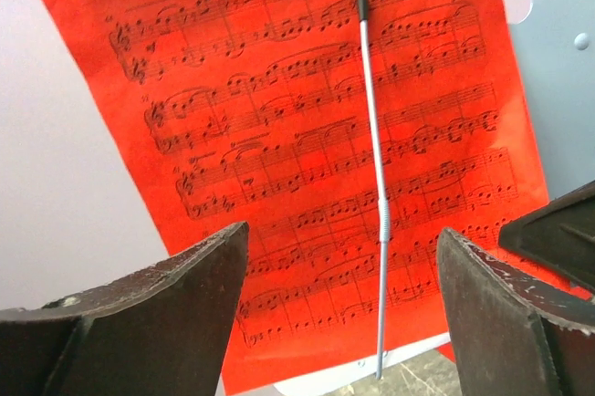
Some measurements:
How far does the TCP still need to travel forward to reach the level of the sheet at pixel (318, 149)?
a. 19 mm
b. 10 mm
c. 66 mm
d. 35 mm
c

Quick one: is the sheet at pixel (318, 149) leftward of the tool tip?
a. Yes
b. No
a

